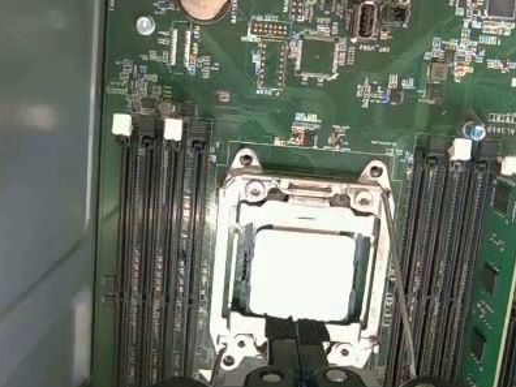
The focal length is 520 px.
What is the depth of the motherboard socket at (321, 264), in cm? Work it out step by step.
True span: about 7.8 cm
Edge pixels: (213, 257), (388, 269)
Span in pixels = sqrt((388 - 213)^2 + (269 - 257)^2) = 175 px
Depth = focal length * true span / span in pixels = 520 * 7.8 / 175 = 23.2 cm
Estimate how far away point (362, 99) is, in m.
0.221
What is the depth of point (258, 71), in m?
0.219
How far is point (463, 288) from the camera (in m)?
0.230
